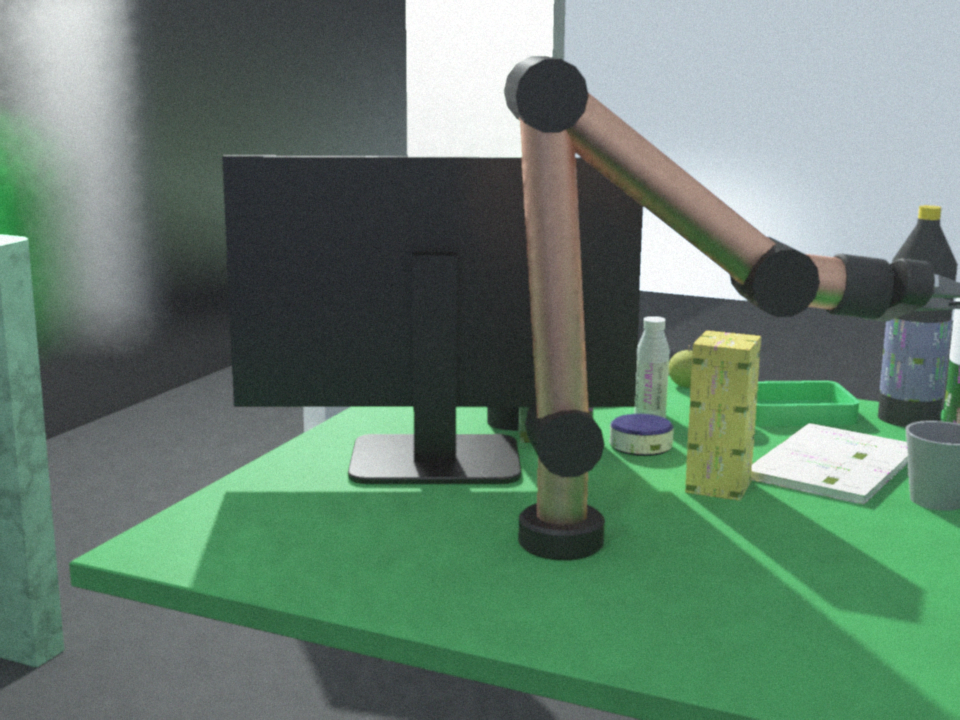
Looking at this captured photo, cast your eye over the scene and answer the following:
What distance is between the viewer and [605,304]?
1620 millimetres

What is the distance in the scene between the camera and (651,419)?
1.741 meters

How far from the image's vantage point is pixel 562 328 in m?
1.326

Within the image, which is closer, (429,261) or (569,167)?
(569,167)

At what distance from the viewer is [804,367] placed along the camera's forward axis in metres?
5.221

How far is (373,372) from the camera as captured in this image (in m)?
1.638

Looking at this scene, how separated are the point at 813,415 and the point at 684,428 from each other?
0.188 meters

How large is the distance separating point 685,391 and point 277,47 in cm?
365.7

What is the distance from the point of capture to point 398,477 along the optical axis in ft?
5.225

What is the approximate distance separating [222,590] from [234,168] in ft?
1.769

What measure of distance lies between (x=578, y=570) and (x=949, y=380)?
0.574 metres

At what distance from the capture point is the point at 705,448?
1550 millimetres

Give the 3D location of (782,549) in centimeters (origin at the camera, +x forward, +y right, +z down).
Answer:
(141.2, 33.5, 21.0)

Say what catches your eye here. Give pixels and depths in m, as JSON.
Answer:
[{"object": "book", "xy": [832, 463], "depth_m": 1.645}, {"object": "can", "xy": [641, 434], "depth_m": 1.690}]

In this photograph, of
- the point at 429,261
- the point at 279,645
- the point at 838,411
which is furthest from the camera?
the point at 279,645

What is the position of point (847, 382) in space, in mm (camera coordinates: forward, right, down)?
(5016, 1443, 88)

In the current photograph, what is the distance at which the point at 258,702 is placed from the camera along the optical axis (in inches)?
105.86

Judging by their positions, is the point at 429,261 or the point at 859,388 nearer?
the point at 429,261
